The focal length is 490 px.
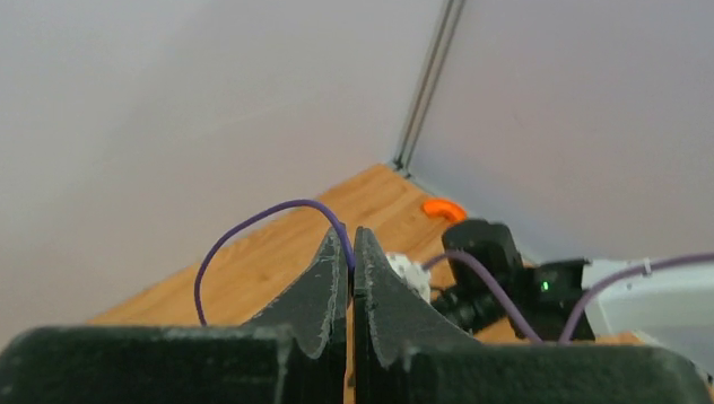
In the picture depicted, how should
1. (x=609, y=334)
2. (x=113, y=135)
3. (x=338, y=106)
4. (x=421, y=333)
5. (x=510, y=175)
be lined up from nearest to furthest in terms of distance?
(x=421, y=333), (x=609, y=334), (x=113, y=135), (x=338, y=106), (x=510, y=175)

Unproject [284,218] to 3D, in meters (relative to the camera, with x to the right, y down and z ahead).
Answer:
(-0.128, 0.028, 0.860)

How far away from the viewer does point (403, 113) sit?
1.014 meters

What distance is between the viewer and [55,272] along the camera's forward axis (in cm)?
55.6

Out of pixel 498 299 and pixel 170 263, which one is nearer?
pixel 498 299

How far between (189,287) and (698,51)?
0.809 metres

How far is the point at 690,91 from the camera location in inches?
28.00

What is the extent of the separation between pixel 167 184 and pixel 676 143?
0.751 meters

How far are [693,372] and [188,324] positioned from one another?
69.9cm

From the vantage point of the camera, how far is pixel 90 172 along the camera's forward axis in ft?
1.688

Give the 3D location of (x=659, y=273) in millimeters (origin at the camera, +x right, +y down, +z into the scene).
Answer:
(280, 66, 455)

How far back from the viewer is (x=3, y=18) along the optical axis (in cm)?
37.3

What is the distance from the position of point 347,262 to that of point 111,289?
626 millimetres

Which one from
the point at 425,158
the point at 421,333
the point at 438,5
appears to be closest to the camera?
the point at 421,333

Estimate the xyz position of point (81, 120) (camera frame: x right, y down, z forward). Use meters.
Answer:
(-0.271, -0.081, 0.474)

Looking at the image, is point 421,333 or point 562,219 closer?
point 421,333

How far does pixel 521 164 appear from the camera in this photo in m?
0.932

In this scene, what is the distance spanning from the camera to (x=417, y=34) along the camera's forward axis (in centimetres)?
87.6

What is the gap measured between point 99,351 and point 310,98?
72.8 centimetres

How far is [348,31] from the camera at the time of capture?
0.714 m

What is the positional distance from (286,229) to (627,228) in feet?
1.946

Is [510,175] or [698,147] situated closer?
[698,147]

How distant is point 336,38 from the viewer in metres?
0.704
